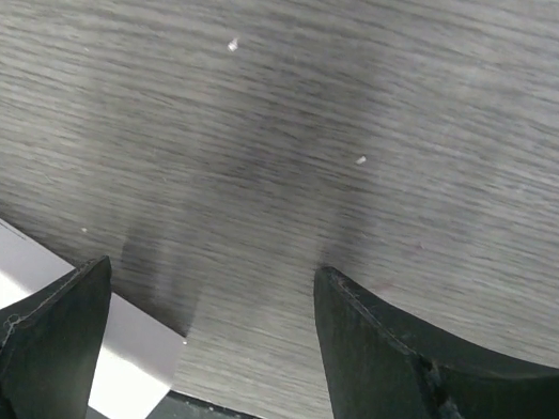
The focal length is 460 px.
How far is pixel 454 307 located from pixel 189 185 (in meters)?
0.095

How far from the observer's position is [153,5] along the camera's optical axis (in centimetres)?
12.6

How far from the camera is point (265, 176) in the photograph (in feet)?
0.470

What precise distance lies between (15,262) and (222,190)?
7.1 cm

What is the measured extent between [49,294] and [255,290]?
0.072 m

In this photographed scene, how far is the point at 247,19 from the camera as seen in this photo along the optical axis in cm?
12.8

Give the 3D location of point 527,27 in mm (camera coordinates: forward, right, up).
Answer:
(128, 63, 47)

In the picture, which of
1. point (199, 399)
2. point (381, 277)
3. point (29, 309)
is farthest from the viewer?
point (199, 399)

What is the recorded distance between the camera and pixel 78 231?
15.1 centimetres

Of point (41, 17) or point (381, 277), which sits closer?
point (41, 17)

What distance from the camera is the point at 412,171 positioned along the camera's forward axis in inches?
5.60

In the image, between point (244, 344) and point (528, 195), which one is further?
point (244, 344)

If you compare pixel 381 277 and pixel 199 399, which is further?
pixel 199 399

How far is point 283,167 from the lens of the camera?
0.142m

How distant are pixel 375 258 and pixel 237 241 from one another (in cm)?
4.4

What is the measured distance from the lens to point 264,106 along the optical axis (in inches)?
5.35

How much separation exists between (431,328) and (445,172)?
5.9 centimetres

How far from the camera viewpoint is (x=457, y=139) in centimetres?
13.9

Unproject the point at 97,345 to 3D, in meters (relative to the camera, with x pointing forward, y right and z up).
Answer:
(0.129, -0.053, -0.040)

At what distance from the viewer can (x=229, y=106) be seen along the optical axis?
13.6cm

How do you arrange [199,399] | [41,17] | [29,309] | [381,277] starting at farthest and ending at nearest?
[199,399] → [381,277] → [41,17] → [29,309]

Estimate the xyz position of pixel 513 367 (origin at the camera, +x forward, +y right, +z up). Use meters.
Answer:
(0.075, 0.036, -0.024)

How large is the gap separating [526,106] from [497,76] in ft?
0.039
